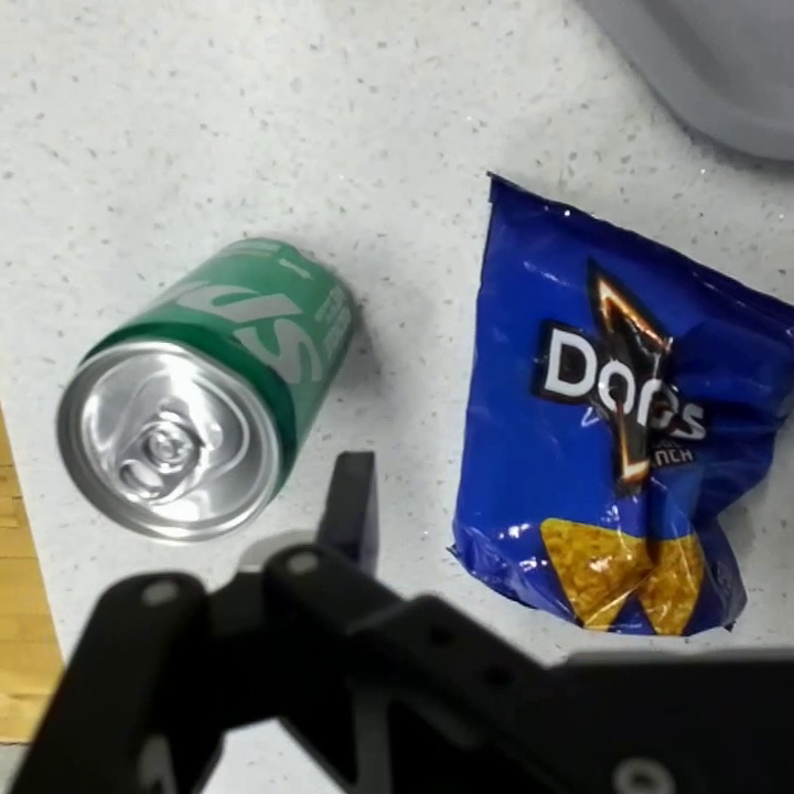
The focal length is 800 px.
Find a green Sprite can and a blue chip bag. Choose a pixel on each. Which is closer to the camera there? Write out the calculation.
Green Sprite can: pixel (193, 398), depth ~ 18.6 cm
Blue chip bag: pixel (648, 365), depth ~ 22.7 cm
Depths: 18.6 < 22.7
Answer: green Sprite can
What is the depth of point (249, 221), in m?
0.275
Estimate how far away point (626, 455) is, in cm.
23.9
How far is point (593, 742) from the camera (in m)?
0.073
